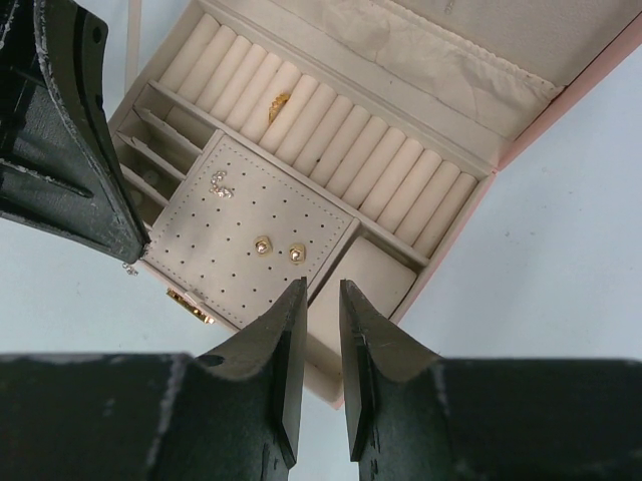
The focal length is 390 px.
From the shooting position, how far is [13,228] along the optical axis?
0.352 metres

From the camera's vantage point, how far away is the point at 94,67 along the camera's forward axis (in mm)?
196

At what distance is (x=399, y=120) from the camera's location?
0.782 ft

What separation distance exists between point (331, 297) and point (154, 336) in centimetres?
18.0

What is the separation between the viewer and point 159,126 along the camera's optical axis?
26.0 centimetres

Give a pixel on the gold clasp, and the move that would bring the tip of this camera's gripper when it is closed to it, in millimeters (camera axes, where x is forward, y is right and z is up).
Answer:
[190,307], offset (98, -85, -24)

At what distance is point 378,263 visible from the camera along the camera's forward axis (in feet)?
0.769

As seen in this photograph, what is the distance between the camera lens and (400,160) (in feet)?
0.813

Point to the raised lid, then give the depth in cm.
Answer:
(441, 51), 19.8 cm

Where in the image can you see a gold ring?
(278, 100)

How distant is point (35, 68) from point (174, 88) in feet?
0.334

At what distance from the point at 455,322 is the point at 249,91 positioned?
225 millimetres

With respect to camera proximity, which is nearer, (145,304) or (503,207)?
(503,207)

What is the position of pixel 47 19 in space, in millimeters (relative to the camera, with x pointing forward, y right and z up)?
(161, -115, 93)

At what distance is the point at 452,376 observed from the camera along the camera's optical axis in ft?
0.109

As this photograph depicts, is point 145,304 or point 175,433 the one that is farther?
point 145,304

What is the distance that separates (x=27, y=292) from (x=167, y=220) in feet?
0.651

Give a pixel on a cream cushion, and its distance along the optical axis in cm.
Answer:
[373, 282], 23.2 cm

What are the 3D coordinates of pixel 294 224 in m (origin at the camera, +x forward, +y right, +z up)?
(0.246, -0.020, 0.011)

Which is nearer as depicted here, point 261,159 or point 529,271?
point 261,159

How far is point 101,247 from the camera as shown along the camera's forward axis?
0.190 m
